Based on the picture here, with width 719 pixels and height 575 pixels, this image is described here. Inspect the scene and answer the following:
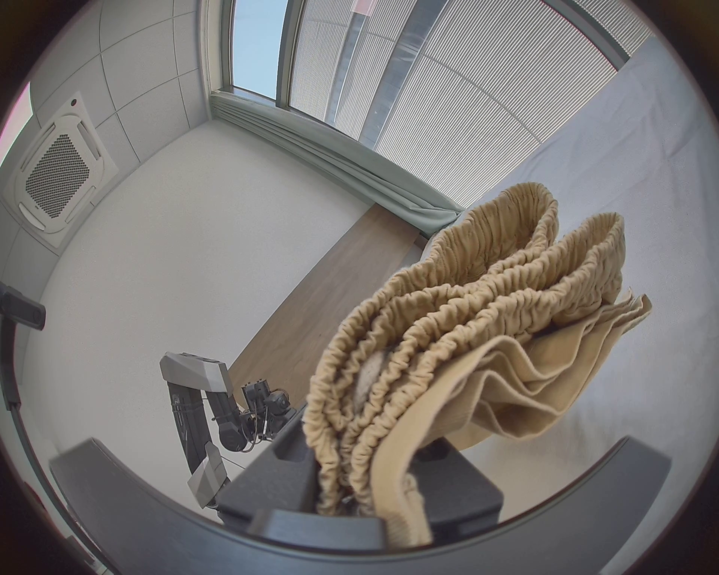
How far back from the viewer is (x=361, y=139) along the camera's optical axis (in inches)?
43.64

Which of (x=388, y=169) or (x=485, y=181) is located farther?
(x=388, y=169)

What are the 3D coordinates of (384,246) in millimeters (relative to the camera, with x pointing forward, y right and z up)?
(1230, 172, 272)

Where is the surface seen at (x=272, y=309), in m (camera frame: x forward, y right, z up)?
(0.952, -0.444, -0.108)

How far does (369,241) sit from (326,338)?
2.134 feet

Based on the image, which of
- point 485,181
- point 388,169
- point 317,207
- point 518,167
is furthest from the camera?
point 317,207

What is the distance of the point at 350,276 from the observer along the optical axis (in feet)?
3.617

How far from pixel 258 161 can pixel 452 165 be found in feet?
4.542

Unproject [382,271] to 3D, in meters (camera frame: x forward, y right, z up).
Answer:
(1.164, 0.146, 0.104)

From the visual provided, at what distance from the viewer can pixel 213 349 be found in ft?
2.649

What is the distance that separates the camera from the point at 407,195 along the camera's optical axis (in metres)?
1.130

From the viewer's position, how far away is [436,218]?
1.115 m

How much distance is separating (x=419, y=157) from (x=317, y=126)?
2.325ft

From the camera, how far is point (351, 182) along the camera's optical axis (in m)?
1.220

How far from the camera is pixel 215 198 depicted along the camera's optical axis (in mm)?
1072

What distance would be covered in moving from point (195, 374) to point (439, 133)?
138.7 centimetres

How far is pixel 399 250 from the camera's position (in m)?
1.248

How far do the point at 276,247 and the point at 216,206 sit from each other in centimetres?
55.8

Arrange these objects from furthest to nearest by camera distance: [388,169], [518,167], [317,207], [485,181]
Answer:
[317,207], [388,169], [485,181], [518,167]

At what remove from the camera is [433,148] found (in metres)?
0.927

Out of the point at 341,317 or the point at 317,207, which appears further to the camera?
the point at 317,207

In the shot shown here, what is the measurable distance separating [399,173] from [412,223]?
12.73 inches

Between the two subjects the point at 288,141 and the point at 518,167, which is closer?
the point at 518,167
